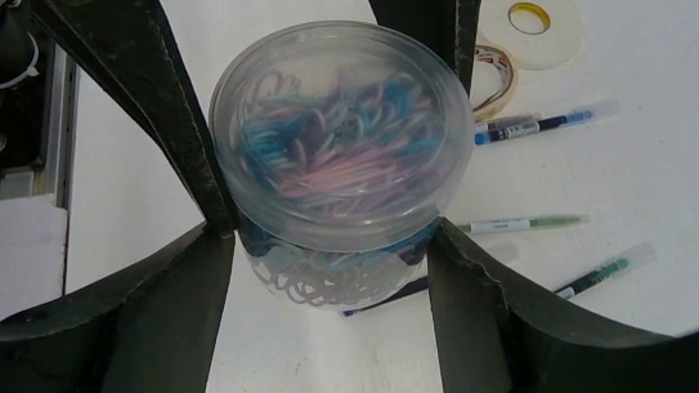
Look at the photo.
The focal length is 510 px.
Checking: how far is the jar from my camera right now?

11.8 centimetres

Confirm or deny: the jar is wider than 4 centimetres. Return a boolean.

True

